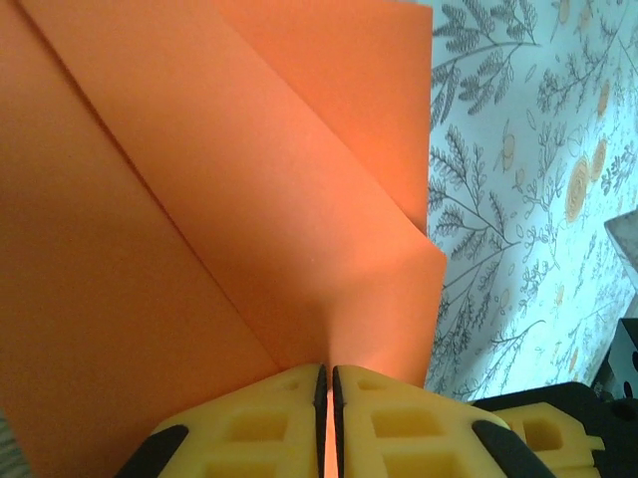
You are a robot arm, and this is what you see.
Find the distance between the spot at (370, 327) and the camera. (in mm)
103 millimeters
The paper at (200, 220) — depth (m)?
0.063 meters
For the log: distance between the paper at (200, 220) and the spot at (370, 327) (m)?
0.058 meters
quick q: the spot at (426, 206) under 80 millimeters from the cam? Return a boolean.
false
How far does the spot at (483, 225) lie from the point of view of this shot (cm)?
14.6 centimeters
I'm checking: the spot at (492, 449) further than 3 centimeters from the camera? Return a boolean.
true
